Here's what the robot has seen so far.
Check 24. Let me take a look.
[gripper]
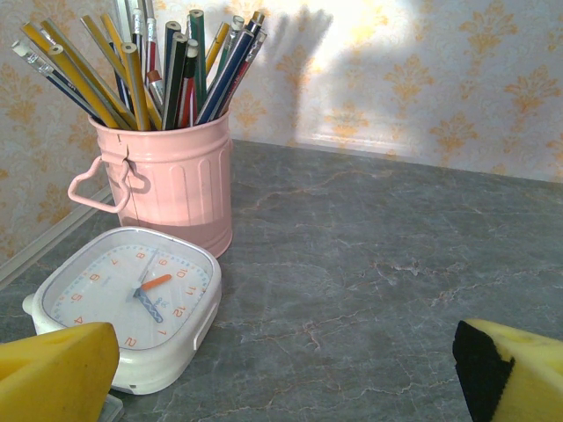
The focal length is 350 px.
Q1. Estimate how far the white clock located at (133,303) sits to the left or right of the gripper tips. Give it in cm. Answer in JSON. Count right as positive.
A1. {"right_cm": -8.6}

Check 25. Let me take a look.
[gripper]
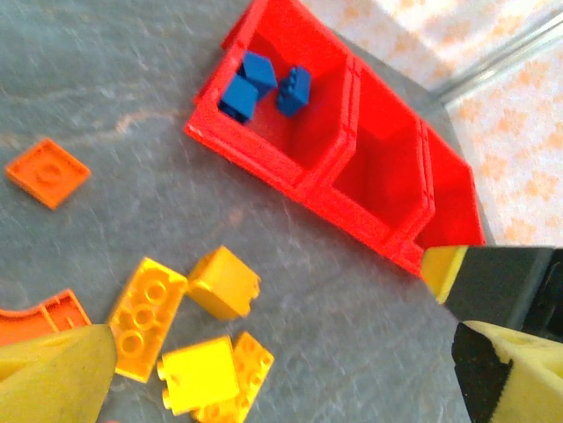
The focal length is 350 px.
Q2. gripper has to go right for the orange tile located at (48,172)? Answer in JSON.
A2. {"result": false}

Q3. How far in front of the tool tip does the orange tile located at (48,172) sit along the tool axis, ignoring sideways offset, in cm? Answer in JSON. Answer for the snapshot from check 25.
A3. {"result_cm": 12.9}

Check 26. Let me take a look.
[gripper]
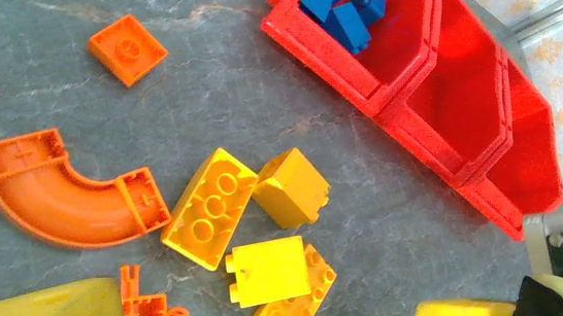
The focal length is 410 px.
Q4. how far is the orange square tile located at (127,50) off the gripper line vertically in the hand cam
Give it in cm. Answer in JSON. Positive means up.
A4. {"up_cm": 2.0}

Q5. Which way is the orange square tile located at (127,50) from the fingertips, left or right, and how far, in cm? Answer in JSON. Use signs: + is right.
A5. {"right_cm": -11.2}

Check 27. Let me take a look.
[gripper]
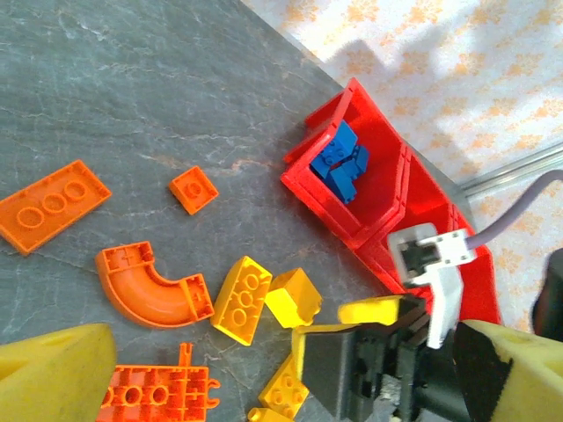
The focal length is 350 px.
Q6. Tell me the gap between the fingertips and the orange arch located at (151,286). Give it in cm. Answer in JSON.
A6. {"result_cm": 16.8}

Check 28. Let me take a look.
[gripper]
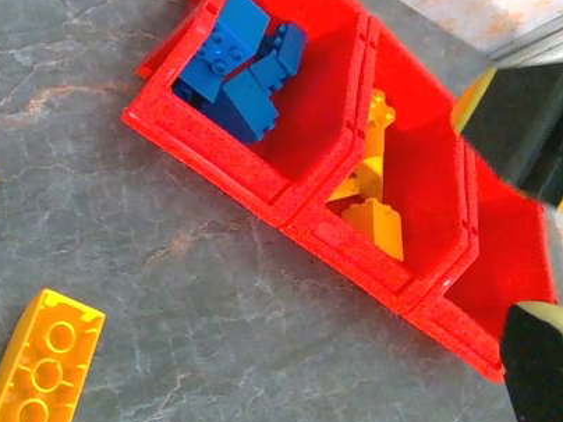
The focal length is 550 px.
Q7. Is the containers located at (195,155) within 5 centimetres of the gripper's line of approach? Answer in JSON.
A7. {"result": false}

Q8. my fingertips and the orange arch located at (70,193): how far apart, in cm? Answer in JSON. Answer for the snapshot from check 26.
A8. {"result_cm": 15.2}

